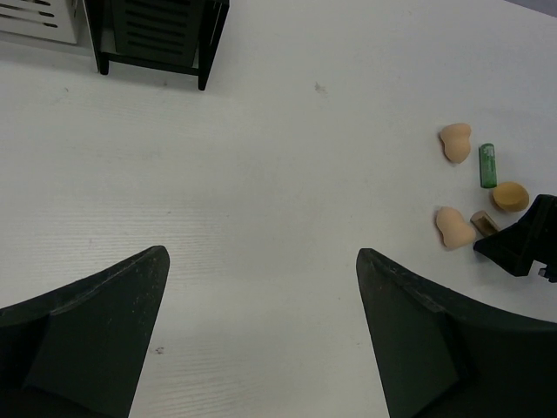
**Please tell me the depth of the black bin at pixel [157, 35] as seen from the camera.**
Somewhere near 30.8 cm.

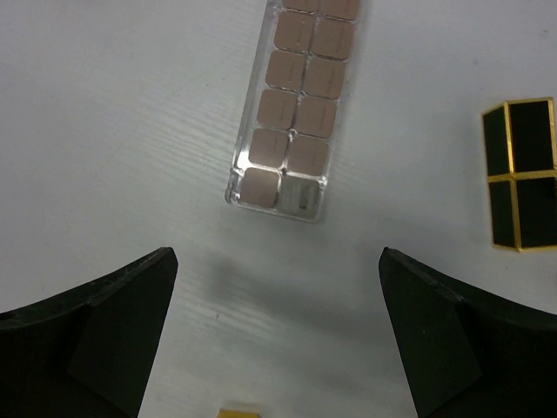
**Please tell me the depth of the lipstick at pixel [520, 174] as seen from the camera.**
Somewhere near 16.3 cm.

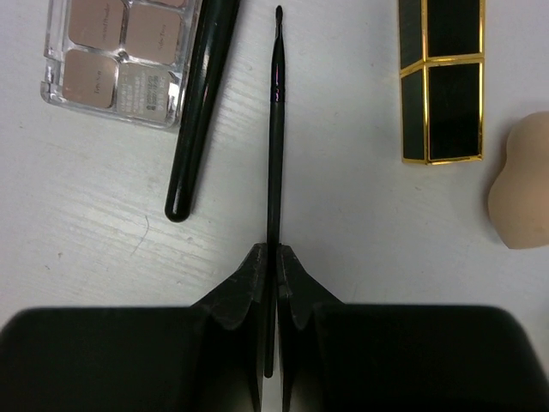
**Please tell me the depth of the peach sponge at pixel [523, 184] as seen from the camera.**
Somewhere near 12.7 cm.

